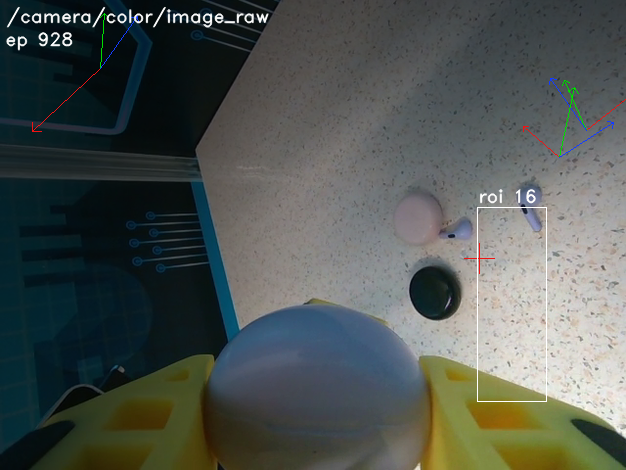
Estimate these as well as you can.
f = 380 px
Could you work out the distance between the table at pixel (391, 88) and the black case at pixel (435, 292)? 8.1 inches or so.
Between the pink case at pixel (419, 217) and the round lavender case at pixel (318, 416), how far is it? My estimate is 11.6 inches.
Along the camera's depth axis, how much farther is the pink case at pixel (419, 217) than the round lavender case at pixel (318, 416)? It's 10.8 inches deeper.
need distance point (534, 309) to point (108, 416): I'd say 11.9 inches.
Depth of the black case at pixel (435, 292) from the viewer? Somewhere near 13.3 inches.
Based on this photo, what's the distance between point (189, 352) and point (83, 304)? I'd say 7.7 inches.
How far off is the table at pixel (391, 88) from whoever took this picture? It's roughly 15.1 inches from the lens.
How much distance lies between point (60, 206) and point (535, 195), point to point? Best guess: 28.7 inches.
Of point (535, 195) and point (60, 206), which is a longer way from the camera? The more distant is point (60, 206).
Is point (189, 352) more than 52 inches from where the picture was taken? No
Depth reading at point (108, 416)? About 2.7 inches.
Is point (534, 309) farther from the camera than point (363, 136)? No
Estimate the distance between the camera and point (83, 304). The depth is 24.9 inches.
